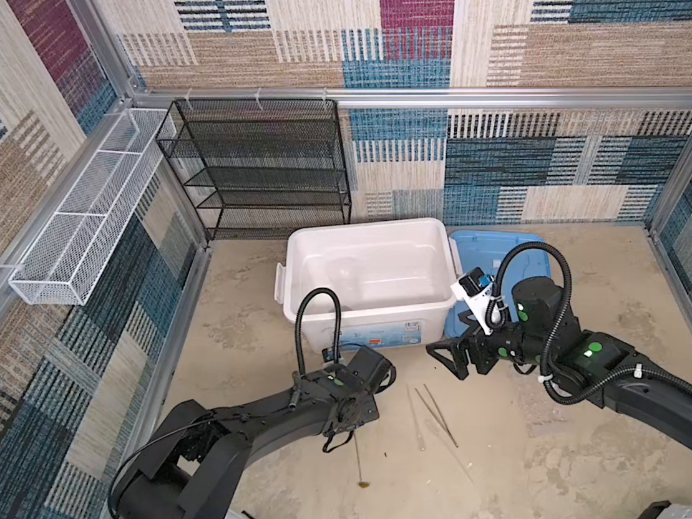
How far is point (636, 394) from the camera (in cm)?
53.0
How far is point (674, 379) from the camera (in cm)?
52.8
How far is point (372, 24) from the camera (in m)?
0.876
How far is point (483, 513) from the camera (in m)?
0.803
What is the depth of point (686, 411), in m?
0.495
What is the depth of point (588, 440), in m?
0.882
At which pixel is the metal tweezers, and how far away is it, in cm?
(443, 424), 90.1 cm
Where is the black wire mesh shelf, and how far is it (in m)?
(242, 163), 1.109 m
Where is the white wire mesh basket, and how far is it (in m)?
(67, 266), 0.711 m
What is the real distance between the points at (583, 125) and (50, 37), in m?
1.017
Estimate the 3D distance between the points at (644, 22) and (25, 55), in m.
1.040
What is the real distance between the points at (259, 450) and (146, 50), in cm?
80.3
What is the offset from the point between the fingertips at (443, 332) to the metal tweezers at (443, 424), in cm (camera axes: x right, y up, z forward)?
0.9, -19.1, 12.3
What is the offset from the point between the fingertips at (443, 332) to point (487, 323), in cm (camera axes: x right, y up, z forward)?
5.6, 2.4, -9.8
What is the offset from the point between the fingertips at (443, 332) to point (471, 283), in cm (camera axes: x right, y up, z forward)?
3.3, 8.2, -10.6
